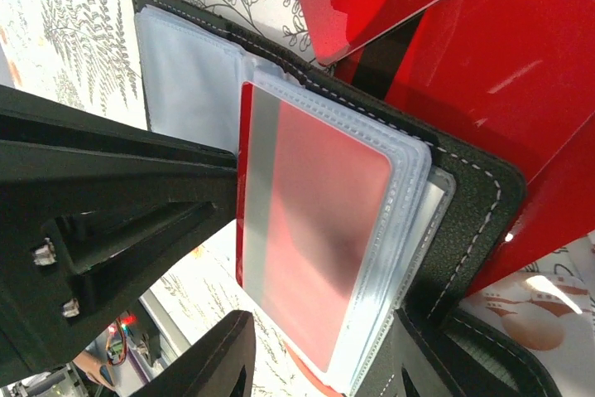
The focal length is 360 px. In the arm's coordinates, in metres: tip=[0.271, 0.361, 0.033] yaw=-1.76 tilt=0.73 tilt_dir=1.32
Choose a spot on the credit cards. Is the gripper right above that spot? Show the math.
Credit cards: pixel (316, 239)
Going straight down, the gripper lands at: (352, 308)
Error right in the image ≈ -0.013 m
Error up in the image ≈ 0.019 m
Image right, in the arm's axes = (cos(yaw), sin(yaw)) = (cos(-1.76), sin(-1.76)) = (-0.188, -0.982)
Image up, in the arm's axes = (-sin(yaw), cos(yaw)) = (0.982, -0.188)
Move = error right × image right + error up × image up = -0.013 × (-0.188, -0.982) + 0.019 × (0.982, -0.188) = (0.021, 0.009) m
Goal = tip + move = (0.271, 0.361) + (0.021, 0.009) = (0.292, 0.370) m
Length of the move = √(0.021² + 0.009²) = 0.023 m
Lined up (within 0.02 m)? 0.023 ≥ 0.02, so no
